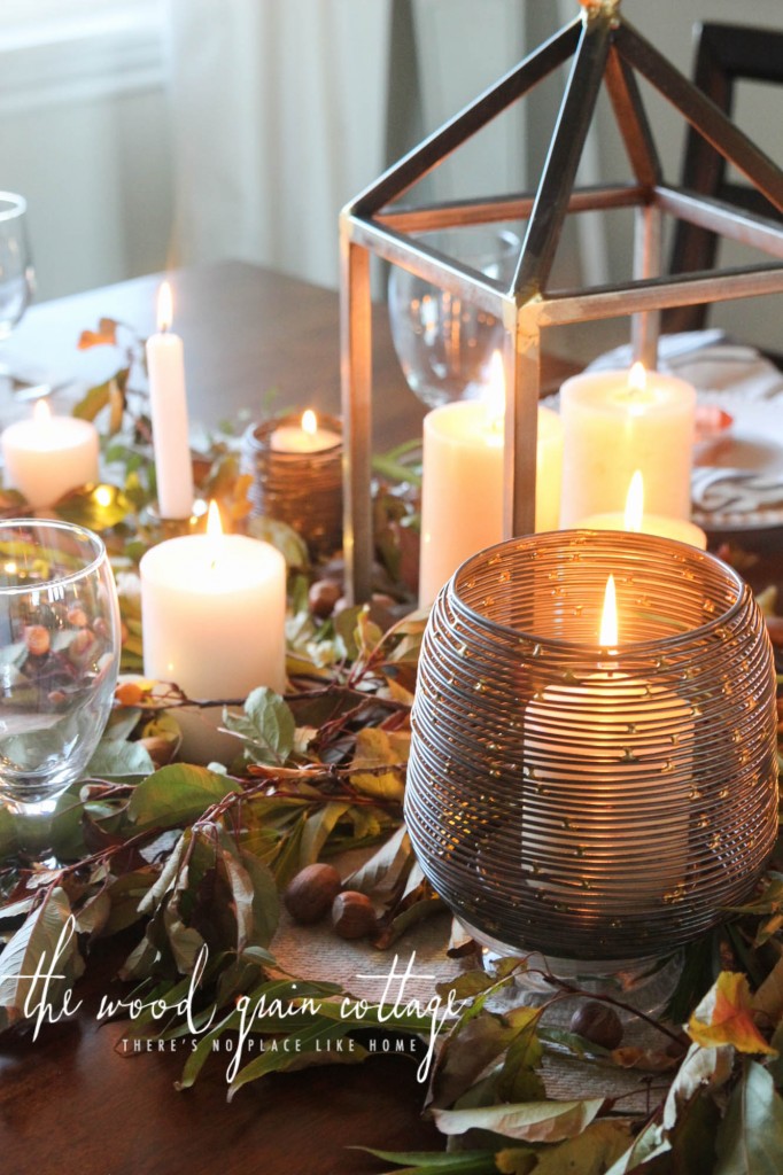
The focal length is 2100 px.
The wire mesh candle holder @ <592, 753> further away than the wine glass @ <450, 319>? No
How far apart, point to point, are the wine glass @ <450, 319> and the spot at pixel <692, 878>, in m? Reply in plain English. The actual distance between the wine glass @ <450, 319> and the spot at pixel <692, 878> is close to 0.653 m.
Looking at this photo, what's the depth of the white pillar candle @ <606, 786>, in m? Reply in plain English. The estimated depth of the white pillar candle @ <606, 786> from the camera is 0.808 m.
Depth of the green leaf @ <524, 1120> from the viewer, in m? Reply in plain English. The distance from the camera to the green leaf @ <524, 1120> is 0.776 m.
